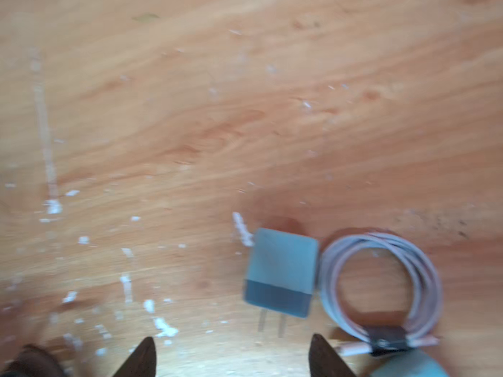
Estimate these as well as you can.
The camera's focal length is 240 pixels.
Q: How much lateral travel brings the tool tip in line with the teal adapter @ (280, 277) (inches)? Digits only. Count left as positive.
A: -1.1
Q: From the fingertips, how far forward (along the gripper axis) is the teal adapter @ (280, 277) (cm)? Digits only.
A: 5.4
